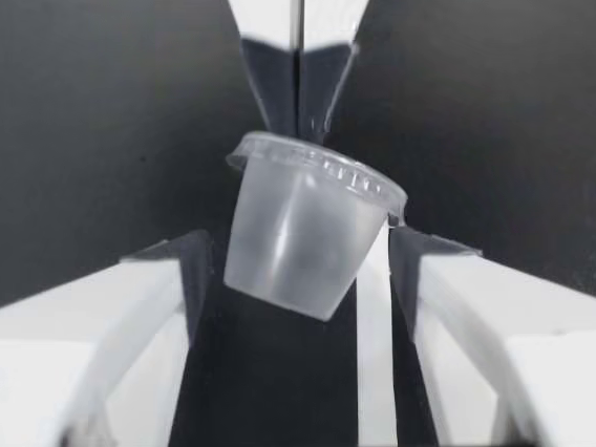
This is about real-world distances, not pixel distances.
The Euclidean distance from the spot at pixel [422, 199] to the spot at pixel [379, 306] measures 3.0 cm.
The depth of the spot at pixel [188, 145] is 19.1 cm.
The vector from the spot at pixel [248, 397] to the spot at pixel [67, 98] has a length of 10.4 cm.
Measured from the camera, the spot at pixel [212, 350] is 17.2 cm away.
